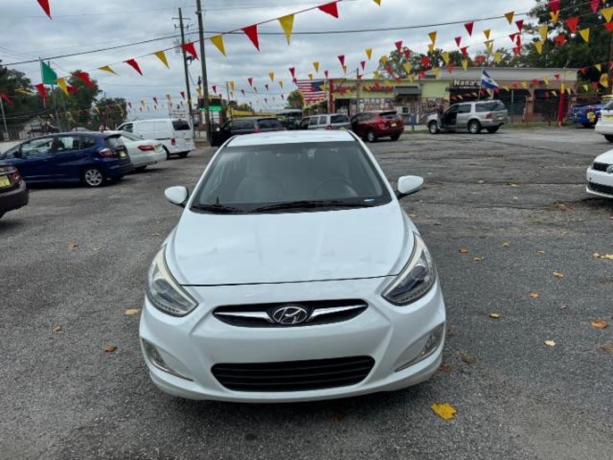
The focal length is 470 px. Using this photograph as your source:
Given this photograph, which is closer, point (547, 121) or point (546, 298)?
point (546, 298)

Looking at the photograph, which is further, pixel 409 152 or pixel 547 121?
pixel 547 121

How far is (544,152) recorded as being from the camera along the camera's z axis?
15578mm

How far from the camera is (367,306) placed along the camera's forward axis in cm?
240

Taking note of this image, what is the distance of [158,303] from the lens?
2.62 meters

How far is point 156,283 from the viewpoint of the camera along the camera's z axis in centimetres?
271

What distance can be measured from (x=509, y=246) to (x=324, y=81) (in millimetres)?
41914

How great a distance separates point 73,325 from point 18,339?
410 mm

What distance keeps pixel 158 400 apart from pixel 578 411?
2.48 metres

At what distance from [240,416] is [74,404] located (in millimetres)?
1087

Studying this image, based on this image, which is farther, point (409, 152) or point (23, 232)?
point (409, 152)

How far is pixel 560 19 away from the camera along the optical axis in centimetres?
4553

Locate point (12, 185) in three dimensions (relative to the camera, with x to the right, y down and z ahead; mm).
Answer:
(-4851, -727, 7750)

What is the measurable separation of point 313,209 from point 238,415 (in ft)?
4.76

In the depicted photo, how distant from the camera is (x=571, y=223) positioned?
682cm

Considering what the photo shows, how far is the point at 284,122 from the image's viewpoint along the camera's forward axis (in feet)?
114

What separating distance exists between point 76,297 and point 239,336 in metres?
3.13

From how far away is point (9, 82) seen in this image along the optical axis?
69.4m

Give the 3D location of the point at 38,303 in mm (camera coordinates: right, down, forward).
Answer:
(-2635, 723, 4625)

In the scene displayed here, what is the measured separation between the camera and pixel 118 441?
257 cm

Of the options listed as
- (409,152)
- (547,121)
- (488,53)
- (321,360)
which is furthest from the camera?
(547,121)

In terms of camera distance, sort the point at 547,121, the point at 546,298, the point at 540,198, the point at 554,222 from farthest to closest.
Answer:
the point at 547,121, the point at 540,198, the point at 554,222, the point at 546,298

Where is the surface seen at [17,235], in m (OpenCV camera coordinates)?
(-4.66, 0.09, 7.57)
